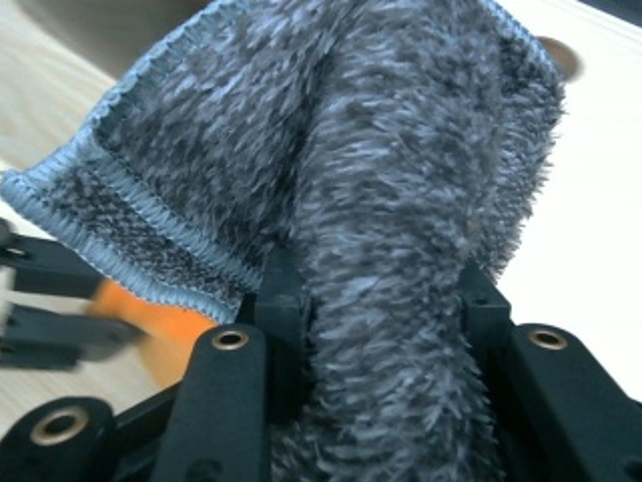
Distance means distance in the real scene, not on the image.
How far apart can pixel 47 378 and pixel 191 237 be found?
164mm

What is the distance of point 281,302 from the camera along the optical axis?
74mm

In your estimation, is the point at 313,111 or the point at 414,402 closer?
the point at 414,402

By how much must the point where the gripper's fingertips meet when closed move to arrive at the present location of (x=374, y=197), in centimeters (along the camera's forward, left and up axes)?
(-3.3, 0.0, 1.4)

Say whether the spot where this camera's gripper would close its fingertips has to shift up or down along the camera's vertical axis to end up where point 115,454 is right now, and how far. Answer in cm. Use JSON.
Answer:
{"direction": "down", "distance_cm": 2.3}

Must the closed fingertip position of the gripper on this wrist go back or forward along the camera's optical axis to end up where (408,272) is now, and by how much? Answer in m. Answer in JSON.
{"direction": "back", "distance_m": 0.037}

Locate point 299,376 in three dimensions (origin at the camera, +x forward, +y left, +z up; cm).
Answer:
(7.5, 0.4, -2.3)

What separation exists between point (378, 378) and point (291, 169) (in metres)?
0.049

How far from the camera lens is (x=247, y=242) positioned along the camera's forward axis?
101 mm

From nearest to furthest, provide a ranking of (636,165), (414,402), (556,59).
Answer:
(414,402) < (636,165) < (556,59)

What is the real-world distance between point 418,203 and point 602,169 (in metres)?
0.265

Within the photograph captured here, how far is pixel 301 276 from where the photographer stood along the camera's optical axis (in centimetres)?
8.1

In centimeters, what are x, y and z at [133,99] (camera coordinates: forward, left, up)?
(8.6, 3.7, 2.8)

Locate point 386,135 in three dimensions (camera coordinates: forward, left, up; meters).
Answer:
(0.081, -0.012, 0.020)

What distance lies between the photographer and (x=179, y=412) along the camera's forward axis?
0.182ft

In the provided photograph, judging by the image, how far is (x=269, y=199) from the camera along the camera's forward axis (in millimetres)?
98

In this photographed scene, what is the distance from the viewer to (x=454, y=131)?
0.275 ft

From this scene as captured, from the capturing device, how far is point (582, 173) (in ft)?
0.918

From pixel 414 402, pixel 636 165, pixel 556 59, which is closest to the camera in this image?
pixel 414 402

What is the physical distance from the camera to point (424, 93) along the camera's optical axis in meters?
0.083

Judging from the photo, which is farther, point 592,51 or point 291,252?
point 592,51

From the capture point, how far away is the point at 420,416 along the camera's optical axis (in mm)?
67

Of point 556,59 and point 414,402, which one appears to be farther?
point 556,59

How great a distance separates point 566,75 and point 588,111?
0.120ft

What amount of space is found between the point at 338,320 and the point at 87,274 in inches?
3.87

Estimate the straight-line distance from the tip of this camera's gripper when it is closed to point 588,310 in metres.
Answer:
0.189

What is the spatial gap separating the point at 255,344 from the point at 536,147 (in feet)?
0.304
